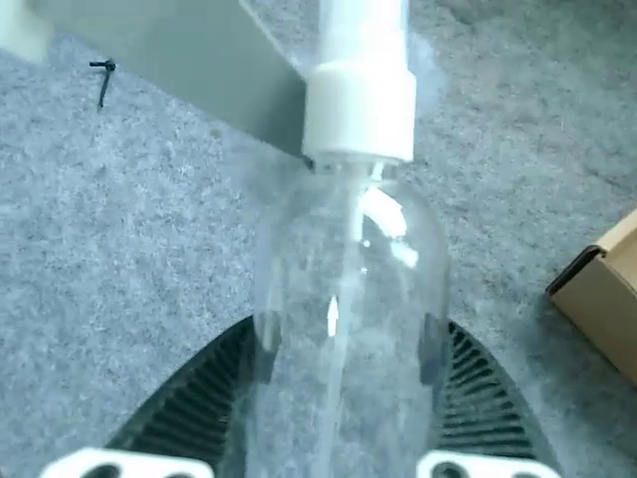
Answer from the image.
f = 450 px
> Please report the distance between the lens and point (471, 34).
Estimated at 0.288 meters.
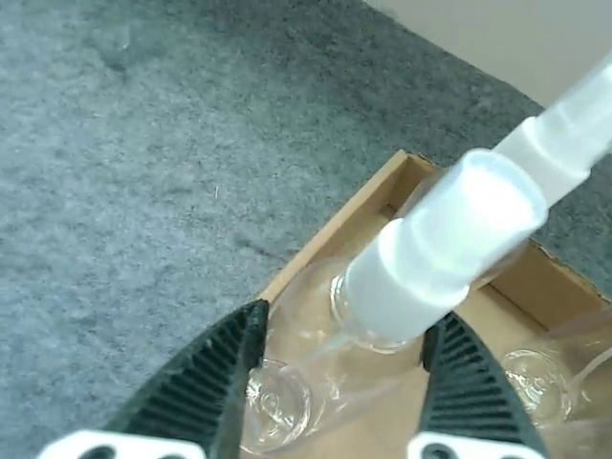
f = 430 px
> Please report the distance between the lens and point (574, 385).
Estimated at 0.209 meters.
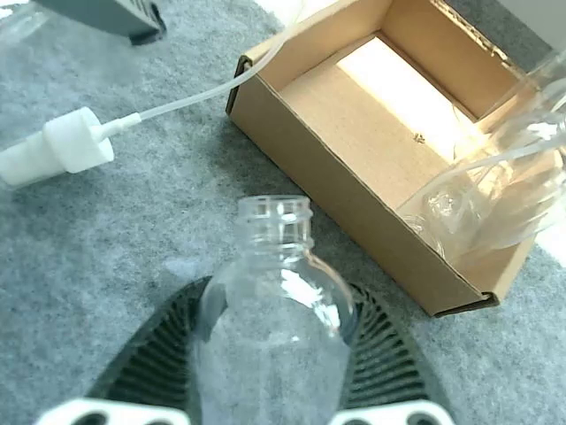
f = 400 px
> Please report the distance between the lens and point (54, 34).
Estimated at 0.199 meters.
